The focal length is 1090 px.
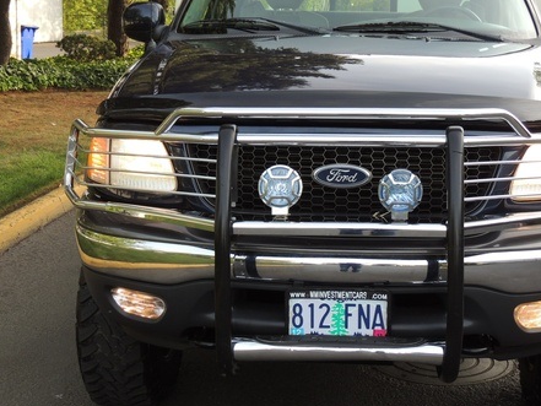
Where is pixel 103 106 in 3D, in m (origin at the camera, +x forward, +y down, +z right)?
(3.94, -0.35, -0.60)

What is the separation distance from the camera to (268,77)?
380 centimetres

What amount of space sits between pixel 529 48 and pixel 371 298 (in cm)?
166

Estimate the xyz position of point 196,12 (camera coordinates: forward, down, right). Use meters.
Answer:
(5.39, -0.93, -0.36)

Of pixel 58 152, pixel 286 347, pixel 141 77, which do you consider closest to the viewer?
pixel 286 347

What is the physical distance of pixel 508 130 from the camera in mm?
3526

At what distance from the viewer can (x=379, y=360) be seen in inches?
136

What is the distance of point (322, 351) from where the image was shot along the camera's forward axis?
3457 millimetres

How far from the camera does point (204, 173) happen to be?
3.65 metres

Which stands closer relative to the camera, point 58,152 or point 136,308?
point 136,308

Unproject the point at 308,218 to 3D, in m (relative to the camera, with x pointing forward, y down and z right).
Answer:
(3.53, 0.05, 0.12)

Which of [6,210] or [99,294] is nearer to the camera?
[99,294]

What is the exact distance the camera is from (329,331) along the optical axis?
11.5ft

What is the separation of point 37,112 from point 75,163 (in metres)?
10.6

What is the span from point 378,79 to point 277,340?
97 cm

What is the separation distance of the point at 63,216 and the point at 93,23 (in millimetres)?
47771

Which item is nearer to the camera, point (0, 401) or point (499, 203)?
point (499, 203)

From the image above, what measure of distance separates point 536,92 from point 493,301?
0.78 m

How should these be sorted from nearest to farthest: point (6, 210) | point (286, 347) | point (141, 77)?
point (286, 347)
point (141, 77)
point (6, 210)

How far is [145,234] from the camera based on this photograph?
3605 mm

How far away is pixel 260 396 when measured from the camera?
174 inches

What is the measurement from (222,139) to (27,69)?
15.1 m

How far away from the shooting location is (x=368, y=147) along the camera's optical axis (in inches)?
138
